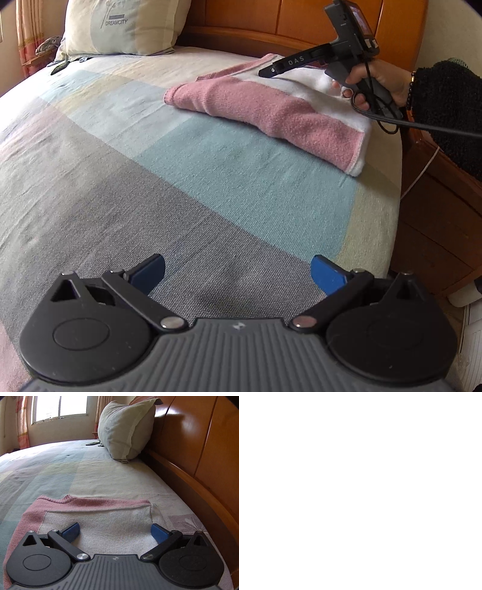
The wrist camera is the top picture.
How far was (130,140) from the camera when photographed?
0.255 metres

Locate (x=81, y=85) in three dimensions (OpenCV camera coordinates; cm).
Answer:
(-39.4, -29.3, 40.0)

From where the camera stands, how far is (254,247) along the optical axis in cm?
18.0

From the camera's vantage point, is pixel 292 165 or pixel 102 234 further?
pixel 292 165

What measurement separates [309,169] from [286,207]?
0.210ft

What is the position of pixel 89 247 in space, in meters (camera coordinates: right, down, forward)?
(-0.131, 0.039, 0.164)

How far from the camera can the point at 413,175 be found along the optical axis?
35.1cm

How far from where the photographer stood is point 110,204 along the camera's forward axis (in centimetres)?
19.4

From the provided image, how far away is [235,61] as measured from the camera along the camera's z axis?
0.478 metres

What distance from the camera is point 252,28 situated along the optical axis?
491mm

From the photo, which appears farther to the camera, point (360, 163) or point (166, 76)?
point (166, 76)

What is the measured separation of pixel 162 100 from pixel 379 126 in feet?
1.241

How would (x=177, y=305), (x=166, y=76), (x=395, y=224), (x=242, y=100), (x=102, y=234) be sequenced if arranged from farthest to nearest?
(x=166, y=76) > (x=242, y=100) > (x=395, y=224) > (x=102, y=234) > (x=177, y=305)

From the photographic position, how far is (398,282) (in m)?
0.073

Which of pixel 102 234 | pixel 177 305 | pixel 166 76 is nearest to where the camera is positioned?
pixel 177 305

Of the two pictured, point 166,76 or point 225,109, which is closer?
point 225,109

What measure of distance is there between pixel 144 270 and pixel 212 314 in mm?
63

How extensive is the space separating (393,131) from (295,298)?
34.4cm

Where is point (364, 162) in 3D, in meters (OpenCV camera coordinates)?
(0.140, -0.045, 0.221)

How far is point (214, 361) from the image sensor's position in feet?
0.149

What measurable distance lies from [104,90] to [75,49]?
0.607 meters

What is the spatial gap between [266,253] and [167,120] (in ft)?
0.748

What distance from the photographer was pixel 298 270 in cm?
16.8
